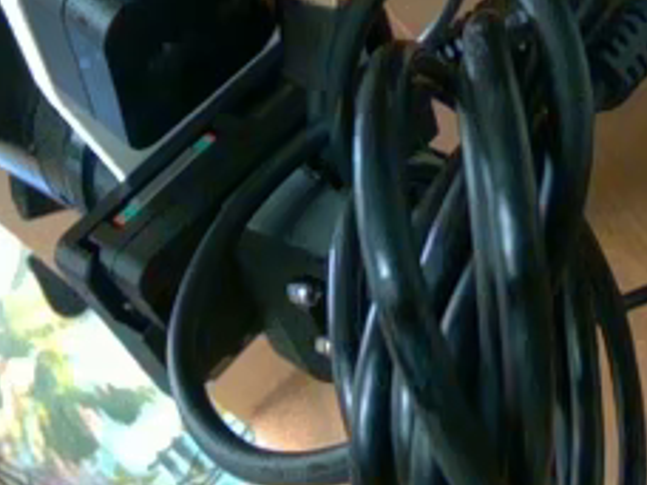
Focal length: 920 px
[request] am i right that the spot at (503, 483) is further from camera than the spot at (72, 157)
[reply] no
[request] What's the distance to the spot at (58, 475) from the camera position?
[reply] about 2521 mm
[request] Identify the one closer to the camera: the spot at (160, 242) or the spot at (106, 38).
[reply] the spot at (106, 38)
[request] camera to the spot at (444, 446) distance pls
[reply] about 118 mm
